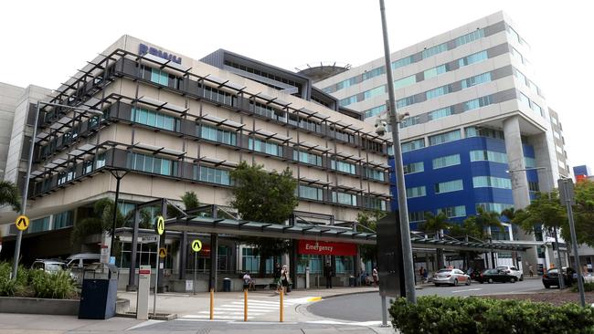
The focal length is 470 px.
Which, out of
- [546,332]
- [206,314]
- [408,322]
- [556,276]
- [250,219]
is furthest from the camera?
[250,219]

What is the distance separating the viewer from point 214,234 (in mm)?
29859

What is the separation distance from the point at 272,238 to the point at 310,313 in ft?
58.9

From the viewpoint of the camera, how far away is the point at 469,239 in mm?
60125

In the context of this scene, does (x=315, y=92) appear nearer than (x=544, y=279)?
No

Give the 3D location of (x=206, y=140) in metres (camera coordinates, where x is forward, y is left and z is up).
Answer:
(49.66, 9.67, 2.77)

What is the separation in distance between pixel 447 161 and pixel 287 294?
57321 millimetres

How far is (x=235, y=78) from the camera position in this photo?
180 ft

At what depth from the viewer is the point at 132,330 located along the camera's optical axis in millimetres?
11766

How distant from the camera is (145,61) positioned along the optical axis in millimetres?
46156

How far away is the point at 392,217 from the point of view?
1120 centimetres

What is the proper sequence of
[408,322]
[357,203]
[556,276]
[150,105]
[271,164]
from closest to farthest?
[408,322]
[556,276]
[150,105]
[271,164]
[357,203]

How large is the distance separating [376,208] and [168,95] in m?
35.7

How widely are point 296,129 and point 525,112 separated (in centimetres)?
3925

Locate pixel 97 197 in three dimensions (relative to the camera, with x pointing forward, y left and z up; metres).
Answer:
(42.12, 18.02, -2.76)

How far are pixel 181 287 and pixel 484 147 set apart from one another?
61271 mm

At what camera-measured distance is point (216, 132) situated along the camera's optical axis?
5138cm

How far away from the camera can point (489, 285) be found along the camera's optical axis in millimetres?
38781

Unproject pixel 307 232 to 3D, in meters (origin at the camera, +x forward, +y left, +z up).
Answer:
(33.72, -0.76, -4.72)

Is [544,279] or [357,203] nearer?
[544,279]

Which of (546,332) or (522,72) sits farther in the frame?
(522,72)

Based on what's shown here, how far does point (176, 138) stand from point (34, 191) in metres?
21.2

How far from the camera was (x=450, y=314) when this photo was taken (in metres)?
7.89
